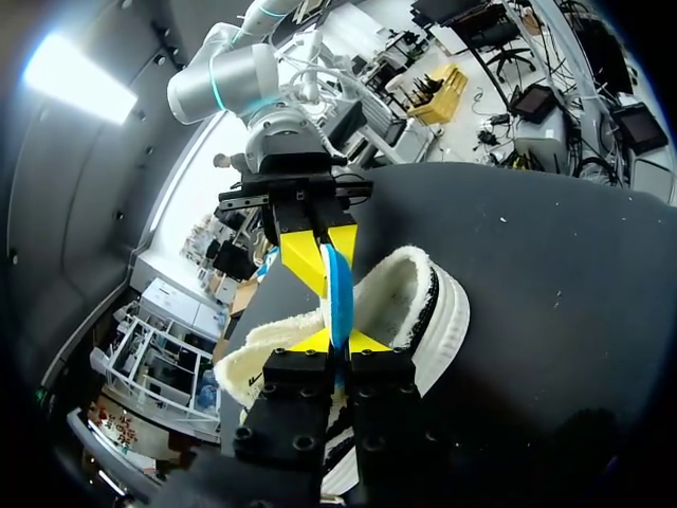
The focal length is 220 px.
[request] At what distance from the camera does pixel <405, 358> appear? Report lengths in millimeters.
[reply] 78
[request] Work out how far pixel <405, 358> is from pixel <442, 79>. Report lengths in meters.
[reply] 2.432
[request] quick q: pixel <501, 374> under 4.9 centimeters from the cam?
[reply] No
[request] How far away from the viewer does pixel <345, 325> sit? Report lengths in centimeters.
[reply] 9.5
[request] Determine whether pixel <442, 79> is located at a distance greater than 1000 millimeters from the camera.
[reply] Yes
